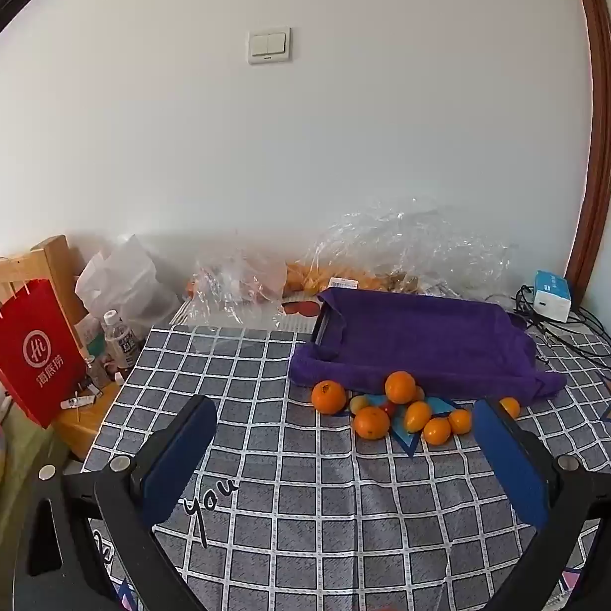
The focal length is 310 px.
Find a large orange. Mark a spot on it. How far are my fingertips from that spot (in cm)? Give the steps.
Where the fingertips would meet: pixel (344, 389), depth ≈ 13.1 cm
Large orange: pixel (370, 423), depth ≈ 32.3 cm
Forward = object depth − fingertip depth = 32.3 − 13.1 = 19.2 cm
Right of the fingertips ≈ 2.8 cm
Down from the fingertips ≈ 9.1 cm
Total distance = √(forward² + right² + down²) = √(19.2² + 2.8² + 9.1²) = 21.4 cm
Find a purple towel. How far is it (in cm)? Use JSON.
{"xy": [461, 349], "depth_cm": 46.5}
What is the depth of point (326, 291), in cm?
54.4
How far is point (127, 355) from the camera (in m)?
0.477
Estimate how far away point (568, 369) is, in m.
0.423
